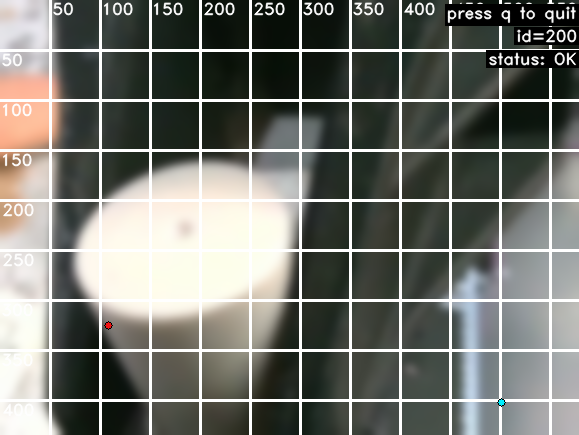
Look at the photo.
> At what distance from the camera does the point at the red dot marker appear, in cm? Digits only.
7.0
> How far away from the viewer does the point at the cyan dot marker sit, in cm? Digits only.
52.2
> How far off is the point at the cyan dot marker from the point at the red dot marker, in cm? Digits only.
50.3
